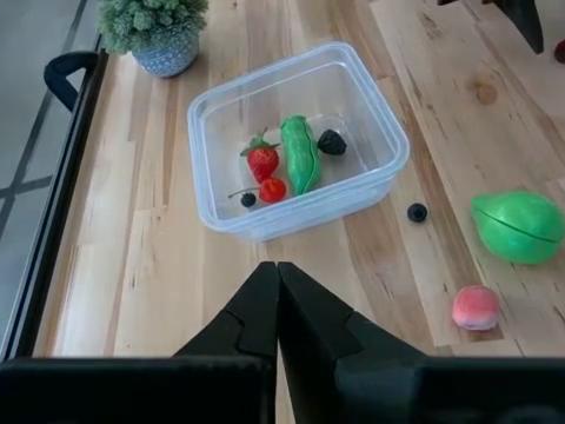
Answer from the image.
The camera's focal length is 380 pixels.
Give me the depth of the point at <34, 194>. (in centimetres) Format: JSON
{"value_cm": 195.7}
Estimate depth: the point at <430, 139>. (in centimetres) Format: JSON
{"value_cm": 35.8}
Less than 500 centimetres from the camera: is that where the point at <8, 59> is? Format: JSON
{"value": true}
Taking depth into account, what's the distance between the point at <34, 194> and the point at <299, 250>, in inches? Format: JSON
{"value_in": 83.7}
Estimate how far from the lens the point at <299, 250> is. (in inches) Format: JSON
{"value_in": 13.1}
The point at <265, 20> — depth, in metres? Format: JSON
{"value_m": 0.535}
